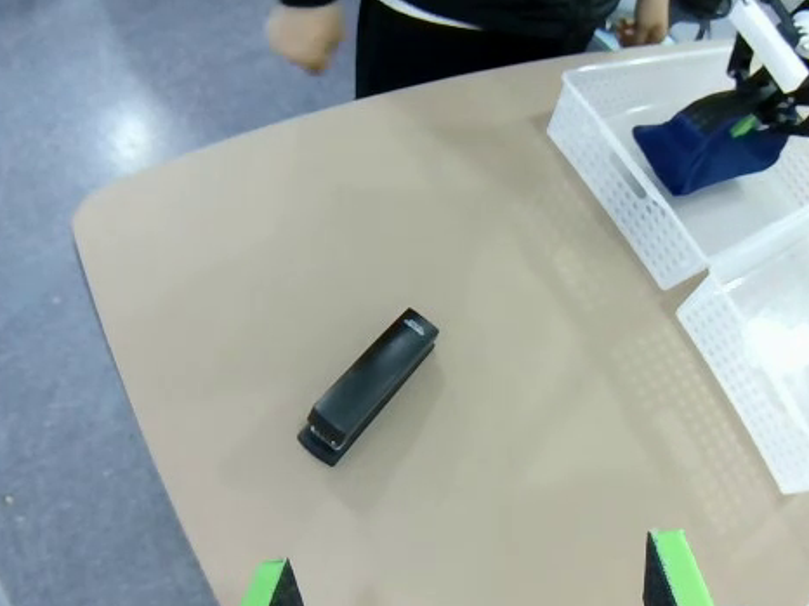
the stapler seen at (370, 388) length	12.0 centimetres
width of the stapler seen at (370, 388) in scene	3.3 centimetres
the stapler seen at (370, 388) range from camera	39.4 centimetres
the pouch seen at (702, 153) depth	49.2 centimetres
